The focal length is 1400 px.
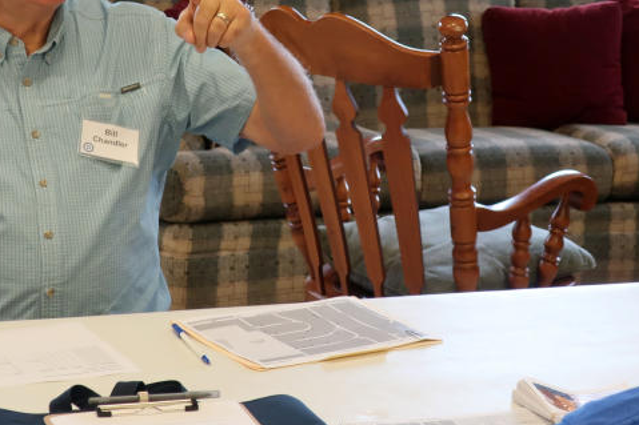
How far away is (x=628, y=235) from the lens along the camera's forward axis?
4435 millimetres

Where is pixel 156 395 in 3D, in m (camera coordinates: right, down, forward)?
(-0.16, 0.18, 1.41)

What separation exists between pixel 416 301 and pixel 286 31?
0.90 meters

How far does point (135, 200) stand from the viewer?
2.14 meters

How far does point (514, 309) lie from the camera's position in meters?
1.88

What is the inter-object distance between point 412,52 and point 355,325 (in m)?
0.91

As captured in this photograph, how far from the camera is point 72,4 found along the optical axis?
87.8 inches

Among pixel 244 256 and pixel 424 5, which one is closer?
pixel 244 256

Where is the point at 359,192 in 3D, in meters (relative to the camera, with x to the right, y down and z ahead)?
(0.08, -0.04, 2.71)

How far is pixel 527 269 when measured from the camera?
289 centimetres

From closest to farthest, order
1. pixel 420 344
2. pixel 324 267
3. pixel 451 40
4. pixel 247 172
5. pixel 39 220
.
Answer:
pixel 420 344 < pixel 39 220 < pixel 451 40 < pixel 324 267 < pixel 247 172

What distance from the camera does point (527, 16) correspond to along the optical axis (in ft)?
15.9

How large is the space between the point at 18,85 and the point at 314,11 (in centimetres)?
274

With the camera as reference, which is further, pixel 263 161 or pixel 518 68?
pixel 518 68

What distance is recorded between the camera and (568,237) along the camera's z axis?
4376mm

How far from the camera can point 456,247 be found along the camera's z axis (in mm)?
2715

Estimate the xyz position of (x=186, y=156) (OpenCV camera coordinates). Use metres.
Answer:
(-0.38, -0.16, 3.99)

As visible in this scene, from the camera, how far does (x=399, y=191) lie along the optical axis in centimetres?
266

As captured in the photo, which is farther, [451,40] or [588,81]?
[588,81]

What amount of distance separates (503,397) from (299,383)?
223 millimetres

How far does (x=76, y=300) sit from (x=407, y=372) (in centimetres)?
69

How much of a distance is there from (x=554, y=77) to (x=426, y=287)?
209cm

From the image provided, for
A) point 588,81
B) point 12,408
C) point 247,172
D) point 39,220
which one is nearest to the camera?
point 12,408
